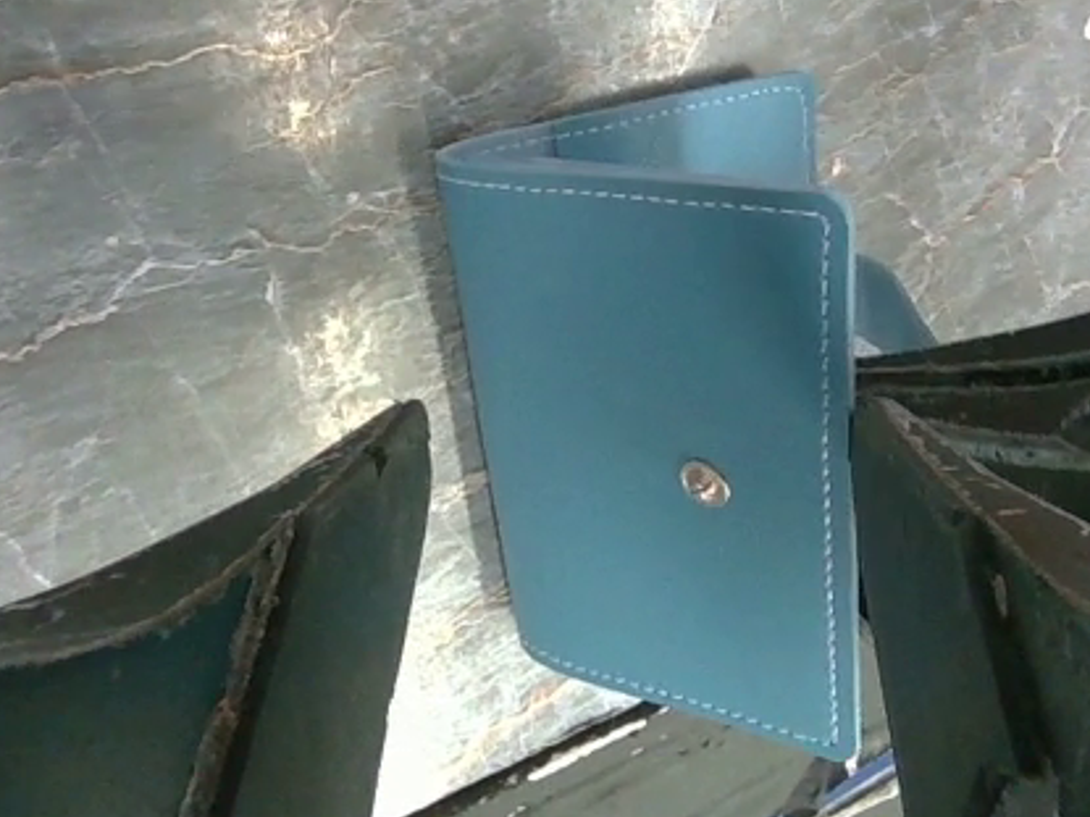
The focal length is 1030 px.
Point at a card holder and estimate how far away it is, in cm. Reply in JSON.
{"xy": [663, 282], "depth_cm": 15.9}
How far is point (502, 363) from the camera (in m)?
0.183
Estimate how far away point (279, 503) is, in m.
0.105
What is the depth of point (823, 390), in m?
0.152
